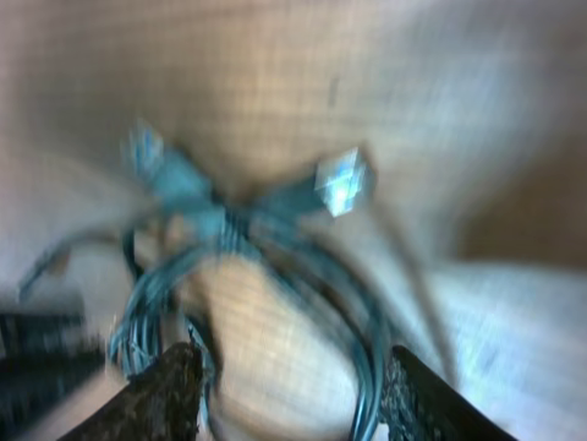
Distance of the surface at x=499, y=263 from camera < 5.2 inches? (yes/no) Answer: Yes.
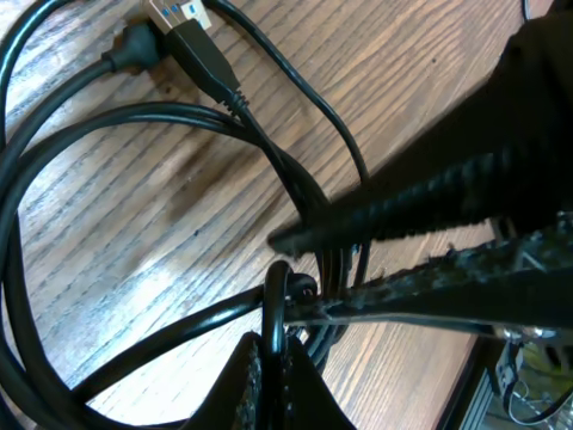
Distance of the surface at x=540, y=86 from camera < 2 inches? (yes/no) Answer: No.
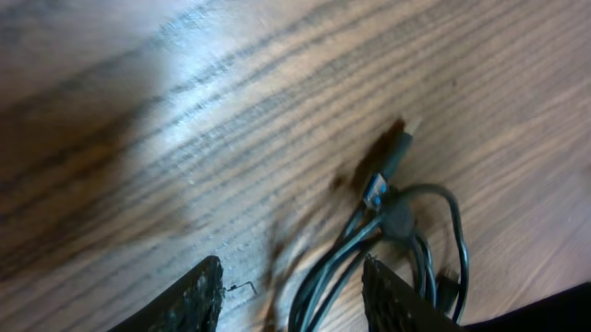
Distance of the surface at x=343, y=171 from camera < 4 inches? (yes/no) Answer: No.
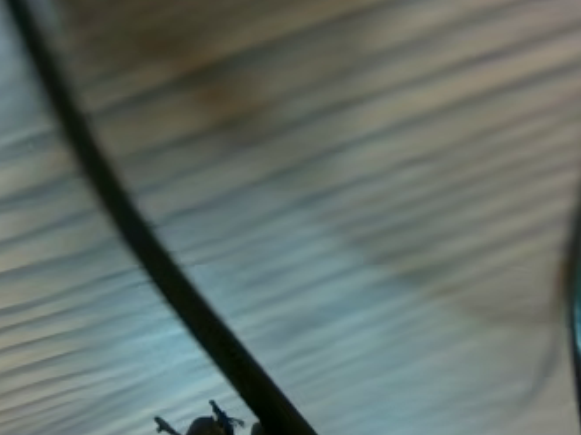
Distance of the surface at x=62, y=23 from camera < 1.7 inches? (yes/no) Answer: No.
